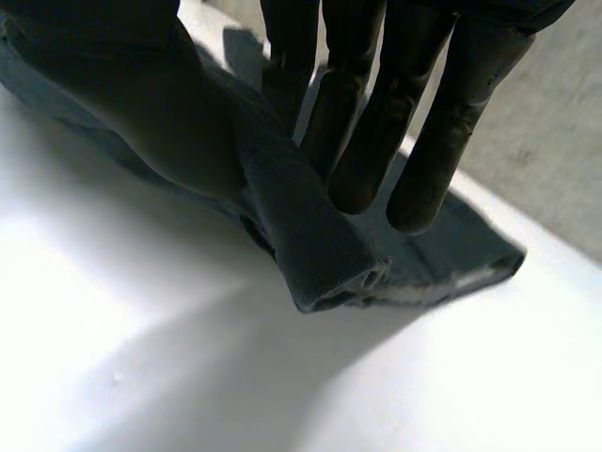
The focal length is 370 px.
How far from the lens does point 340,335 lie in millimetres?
233

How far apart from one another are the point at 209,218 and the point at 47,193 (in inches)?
3.93

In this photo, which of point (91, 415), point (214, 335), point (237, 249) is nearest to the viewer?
point (91, 415)

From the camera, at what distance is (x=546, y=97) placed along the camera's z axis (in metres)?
0.543

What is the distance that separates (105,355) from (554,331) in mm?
371

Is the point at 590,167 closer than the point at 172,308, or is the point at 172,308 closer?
the point at 172,308

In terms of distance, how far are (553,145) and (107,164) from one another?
0.602m

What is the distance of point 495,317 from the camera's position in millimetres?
316

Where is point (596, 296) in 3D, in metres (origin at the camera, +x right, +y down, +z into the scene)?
(0.374, 0.091, 0.458)

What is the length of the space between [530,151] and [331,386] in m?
0.545

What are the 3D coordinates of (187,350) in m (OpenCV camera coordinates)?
(-0.055, 0.064, 0.184)

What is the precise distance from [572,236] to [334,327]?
52.4 centimetres

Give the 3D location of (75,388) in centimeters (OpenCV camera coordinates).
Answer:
(-9.3, 6.9, 15.4)

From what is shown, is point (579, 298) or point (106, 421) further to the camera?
point (579, 298)

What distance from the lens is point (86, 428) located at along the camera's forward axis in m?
0.145

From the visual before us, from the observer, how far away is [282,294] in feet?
0.788

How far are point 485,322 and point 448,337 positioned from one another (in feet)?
0.185

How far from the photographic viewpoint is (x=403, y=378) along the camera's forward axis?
227mm

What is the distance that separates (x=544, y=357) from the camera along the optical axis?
30.2cm

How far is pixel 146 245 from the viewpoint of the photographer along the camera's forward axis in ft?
0.737

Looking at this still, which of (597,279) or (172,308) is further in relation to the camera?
(597,279)

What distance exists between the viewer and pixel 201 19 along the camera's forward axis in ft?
2.369

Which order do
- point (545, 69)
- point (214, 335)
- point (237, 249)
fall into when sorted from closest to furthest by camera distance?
point (214, 335) → point (237, 249) → point (545, 69)
